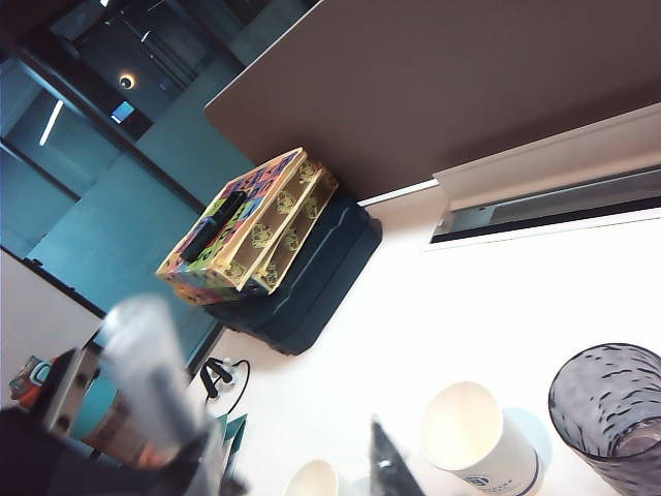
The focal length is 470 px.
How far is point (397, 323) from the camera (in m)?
0.639
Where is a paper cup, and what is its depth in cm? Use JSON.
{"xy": [471, 441], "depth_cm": 39.5}
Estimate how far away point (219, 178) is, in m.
3.139
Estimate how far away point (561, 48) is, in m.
0.520
